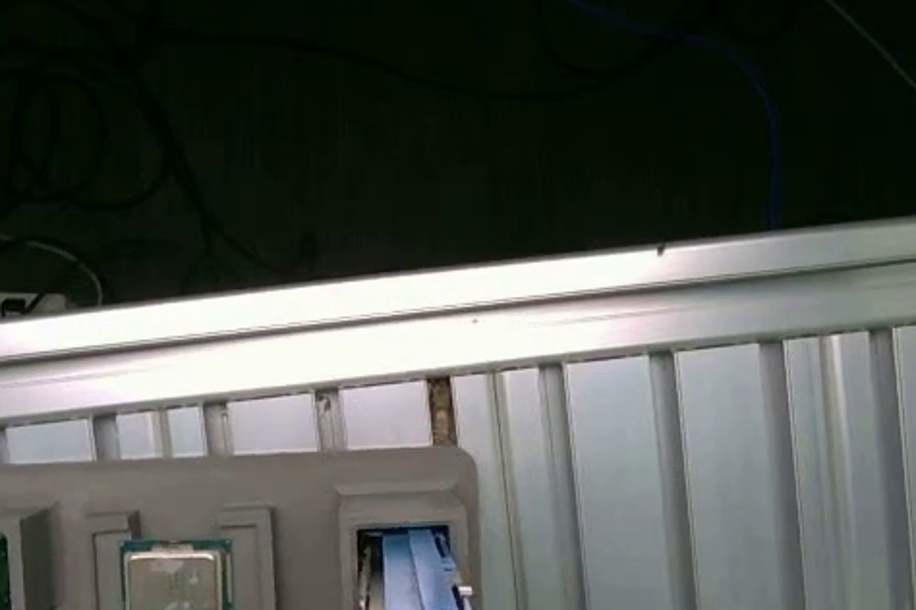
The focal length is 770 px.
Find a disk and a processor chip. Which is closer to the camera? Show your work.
Disk: at (418, 601), depth ≈ 17.1 cm
Processor chip: at (178, 597), depth ≈ 25.2 cm
Depths: 17.1 < 25.2
Closer: disk
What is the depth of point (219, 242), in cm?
108.9
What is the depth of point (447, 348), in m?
0.271
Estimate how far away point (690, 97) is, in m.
1.093
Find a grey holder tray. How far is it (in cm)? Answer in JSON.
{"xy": [147, 495], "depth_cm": 26.2}
